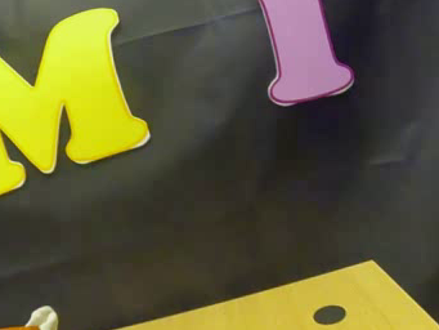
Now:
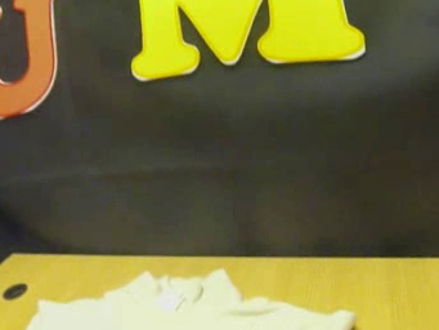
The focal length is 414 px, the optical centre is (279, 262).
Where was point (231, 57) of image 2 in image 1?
[48, 166]
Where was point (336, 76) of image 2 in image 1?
[134, 160]
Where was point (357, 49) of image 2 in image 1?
[144, 136]
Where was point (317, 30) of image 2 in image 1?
[109, 127]
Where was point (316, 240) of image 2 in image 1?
[160, 300]
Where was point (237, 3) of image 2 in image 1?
[43, 117]
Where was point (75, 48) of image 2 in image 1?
out of view
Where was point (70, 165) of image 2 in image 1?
out of view
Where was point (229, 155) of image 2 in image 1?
[68, 246]
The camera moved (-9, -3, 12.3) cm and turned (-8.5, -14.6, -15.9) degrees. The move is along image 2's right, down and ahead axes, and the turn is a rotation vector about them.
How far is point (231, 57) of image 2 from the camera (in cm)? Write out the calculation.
Same point in image 1: (48, 166)
Lens distortion: too large to triangulate
Depth ≈ 53.9 cm
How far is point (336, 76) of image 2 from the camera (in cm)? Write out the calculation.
Same point in image 1: (134, 160)
Lens distortion: too large to triangulate
Depth ≈ 53.6 cm
